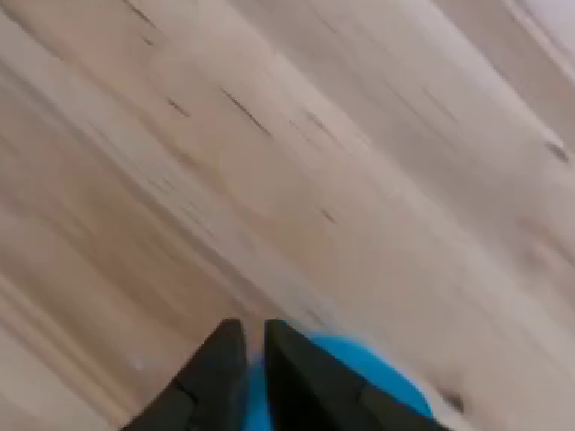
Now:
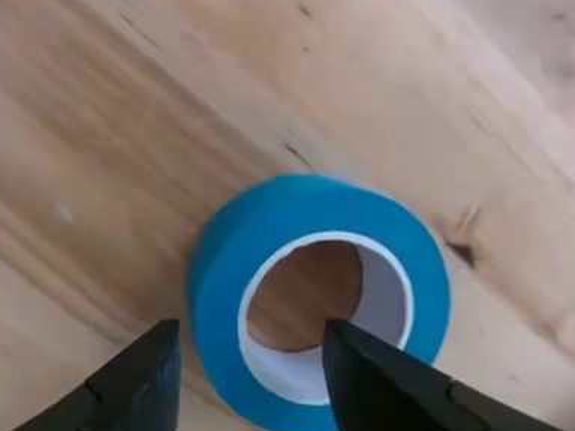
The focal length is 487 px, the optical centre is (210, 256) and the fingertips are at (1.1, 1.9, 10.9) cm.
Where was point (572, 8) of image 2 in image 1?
[531, 216]
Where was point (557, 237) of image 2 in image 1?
[532, 390]
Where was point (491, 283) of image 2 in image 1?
[478, 426]
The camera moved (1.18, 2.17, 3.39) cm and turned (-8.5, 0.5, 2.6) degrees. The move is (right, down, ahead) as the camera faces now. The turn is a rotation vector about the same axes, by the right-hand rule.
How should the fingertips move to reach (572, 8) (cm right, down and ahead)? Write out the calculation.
Match in image 1: (531, 216)
Lens distortion: small
Without the rotation = (531, 216) rotated by (8.5, -0.5, -2.6) degrees = (529, 127)
Shift in y = 127 - 8 = 119 px
Pixels from centre = 127 - 256 = -129 px
Depth = (focal length * move down - pixels from centre * move ahead) / shift = (487 * 2.17 - (-129) * 3.39) / 119 = (1056.79 - (-437.31)) / 119 = 1494.1 / 119 = 12.6 cm
Right of the camera: about 9.5 cm
Down from the camera: about -6.5 cm
Offset = (right, down, depth) - fingertips = (9.5, -6.5, 12.6) - (1.1, 1.9, 10.9) = (8.4, -8.4, 1.7) cm
Is that point where the fingertips would close? no
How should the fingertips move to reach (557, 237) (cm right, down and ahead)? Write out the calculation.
Match in image 1: (532, 390)
Lens distortion: small
Without the rotation = (532, 390) rotated by (8.5, -0.5, -2.6) degrees = (521, 300)
Shift in y = 300 - 237 = 63 px
Pixels from centre = 300 - 256 = 44 px
Depth = (focal length * move down - pixels from centre * move ahead) / shift = (487 * 2.17 - 44 * 3.39) / 63 = (1056.79 - 149.16) / 63 = 907.63 / 63 = 14.4 cm
Right of the camera: about 10.4 cm
Down from the camera: about -0.6 cm
Offset = (right, down, depth) - fingertips = (10.4, -0.6, 14.4) - (1.1, 1.9, 10.9) = (9.3, -2.5, 3.5) cm
Is that point where the fingertips would close? no
